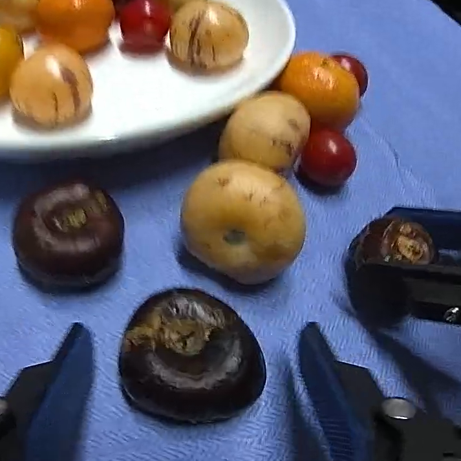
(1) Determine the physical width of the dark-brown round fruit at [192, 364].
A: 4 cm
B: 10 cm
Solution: A
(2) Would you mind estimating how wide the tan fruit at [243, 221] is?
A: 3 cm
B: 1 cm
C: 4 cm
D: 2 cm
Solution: C
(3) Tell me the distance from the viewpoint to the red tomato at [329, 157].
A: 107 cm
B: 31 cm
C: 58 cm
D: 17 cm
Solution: D
